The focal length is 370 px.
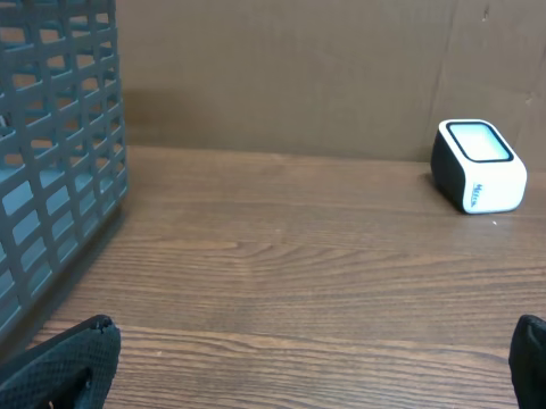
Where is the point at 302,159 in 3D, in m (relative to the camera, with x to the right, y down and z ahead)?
(0.049, -0.074, 0.607)

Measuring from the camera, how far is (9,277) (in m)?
0.266

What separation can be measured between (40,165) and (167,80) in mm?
385

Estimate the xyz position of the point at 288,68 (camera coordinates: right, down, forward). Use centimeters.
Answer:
(2.5, -21.0, 57.1)

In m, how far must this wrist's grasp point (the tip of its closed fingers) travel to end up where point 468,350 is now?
0.251

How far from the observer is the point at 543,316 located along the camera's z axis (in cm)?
30.8

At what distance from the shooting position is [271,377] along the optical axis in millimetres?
267

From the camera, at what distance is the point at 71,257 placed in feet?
1.078

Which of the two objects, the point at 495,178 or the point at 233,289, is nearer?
the point at 233,289

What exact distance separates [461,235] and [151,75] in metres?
0.521

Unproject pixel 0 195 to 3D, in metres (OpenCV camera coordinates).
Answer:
(-0.162, -0.005, 0.236)

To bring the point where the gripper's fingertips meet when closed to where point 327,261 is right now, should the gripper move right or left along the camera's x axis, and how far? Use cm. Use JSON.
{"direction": "right", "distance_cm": 4.8}

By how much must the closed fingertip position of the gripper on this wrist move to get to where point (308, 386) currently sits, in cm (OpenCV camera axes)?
(1.7, 9.6, 16.5)

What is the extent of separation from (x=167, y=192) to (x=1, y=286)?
0.863ft

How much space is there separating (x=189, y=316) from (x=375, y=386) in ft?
0.525

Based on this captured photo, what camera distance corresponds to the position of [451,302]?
12.81 inches

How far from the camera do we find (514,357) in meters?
0.080

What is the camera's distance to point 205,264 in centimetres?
37.8

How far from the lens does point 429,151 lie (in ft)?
1.956

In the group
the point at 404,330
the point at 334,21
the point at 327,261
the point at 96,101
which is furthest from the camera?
the point at 334,21

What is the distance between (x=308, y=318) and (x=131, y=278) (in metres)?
0.172

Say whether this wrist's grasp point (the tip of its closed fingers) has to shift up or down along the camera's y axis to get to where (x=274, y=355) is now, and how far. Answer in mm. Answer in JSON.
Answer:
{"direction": "down", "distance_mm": 81}

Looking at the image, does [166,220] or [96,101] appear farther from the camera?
[166,220]

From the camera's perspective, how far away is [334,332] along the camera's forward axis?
300 millimetres

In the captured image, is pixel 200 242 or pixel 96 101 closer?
pixel 96 101

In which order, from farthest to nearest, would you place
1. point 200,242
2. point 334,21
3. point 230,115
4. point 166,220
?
point 230,115 → point 334,21 → point 166,220 → point 200,242

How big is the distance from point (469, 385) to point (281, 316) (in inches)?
6.04
